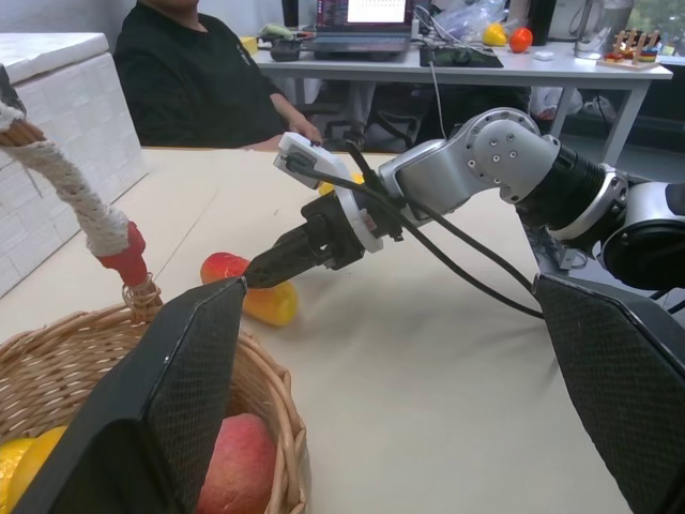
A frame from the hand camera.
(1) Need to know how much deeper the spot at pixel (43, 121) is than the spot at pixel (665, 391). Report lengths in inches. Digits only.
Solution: 16.5
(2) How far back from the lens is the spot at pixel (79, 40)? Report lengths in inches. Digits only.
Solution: 21.4
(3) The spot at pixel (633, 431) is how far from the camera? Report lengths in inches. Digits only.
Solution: 2.7
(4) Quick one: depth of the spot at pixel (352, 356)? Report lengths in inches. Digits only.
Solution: 14.0
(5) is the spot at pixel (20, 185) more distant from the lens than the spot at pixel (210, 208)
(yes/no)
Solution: No.
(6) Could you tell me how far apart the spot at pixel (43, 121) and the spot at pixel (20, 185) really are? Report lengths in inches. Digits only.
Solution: 3.3
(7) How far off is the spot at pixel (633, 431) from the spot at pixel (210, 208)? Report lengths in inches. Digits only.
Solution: 22.2
